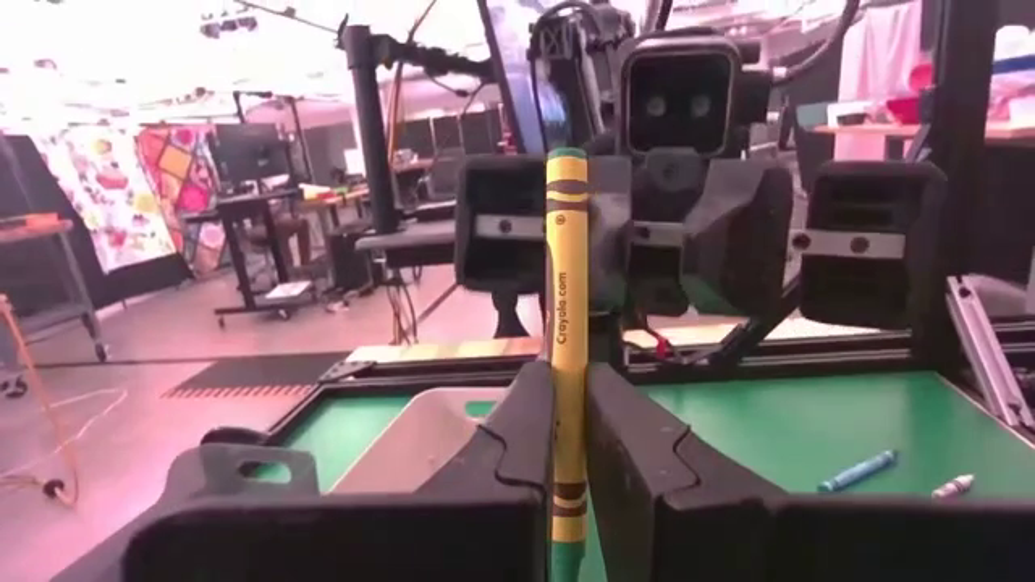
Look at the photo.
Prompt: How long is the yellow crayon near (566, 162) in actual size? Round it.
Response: In the real world, the longest dimension of the yellow crayon near (566, 162) is about 0.08m.

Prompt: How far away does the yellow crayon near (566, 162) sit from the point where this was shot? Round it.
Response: The distance between the lens and the yellow crayon near (566, 162) is 0.11m.

